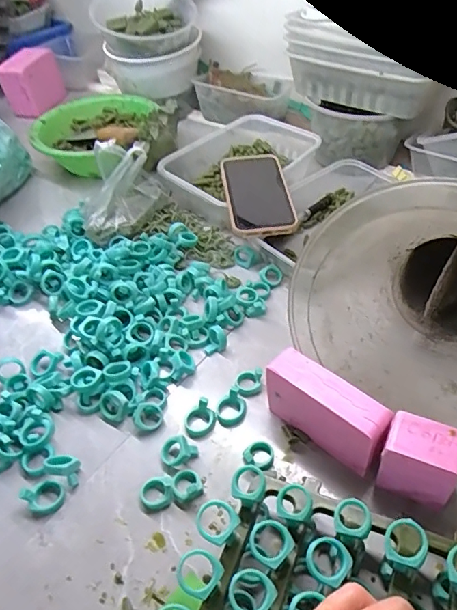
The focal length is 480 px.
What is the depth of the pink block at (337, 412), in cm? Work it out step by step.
Edges: (266, 369), (381, 446)
True size ~ 11.8 cm
Size in pixels = sqrt((381 - 266)**2 + (446 - 369)**2) = 138 px
Depth = focal length * true size / size in pixels = 480 * 11.8 / 138 = 41.0 cm
